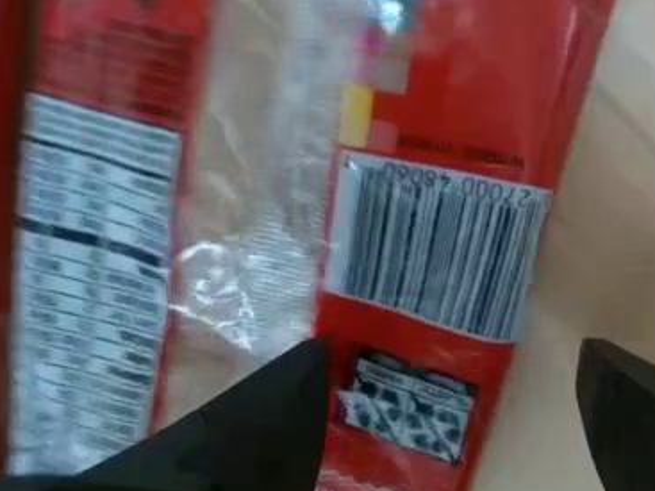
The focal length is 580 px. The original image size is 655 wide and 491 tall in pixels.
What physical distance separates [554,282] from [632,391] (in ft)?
0.10

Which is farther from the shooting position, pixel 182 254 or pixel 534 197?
pixel 182 254

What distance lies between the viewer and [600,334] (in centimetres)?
10.6

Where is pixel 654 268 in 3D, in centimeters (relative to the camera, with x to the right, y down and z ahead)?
(6.1, 0.4, 10.1)

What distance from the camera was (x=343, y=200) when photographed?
10.1 centimetres

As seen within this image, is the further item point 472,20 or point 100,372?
point 100,372

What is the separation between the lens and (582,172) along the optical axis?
10.3 cm

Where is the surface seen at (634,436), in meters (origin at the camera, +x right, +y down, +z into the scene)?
(0.045, 0.028, 0.078)

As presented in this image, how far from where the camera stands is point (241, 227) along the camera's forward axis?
11.3 cm

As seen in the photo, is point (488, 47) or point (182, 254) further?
point (182, 254)

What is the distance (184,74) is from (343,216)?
0.130 feet

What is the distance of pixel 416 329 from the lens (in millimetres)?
99

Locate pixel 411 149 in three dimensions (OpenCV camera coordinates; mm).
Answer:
(14, -16, 95)

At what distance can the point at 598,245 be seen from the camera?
0.341ft

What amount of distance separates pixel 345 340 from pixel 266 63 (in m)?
0.05

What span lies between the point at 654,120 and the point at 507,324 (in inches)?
1.80

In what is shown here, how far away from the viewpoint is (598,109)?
0.330 feet

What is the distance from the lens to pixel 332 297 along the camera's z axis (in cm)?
10.3

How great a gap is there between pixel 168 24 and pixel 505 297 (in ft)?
0.25

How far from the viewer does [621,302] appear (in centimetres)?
10.4

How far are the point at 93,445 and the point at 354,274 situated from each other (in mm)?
72
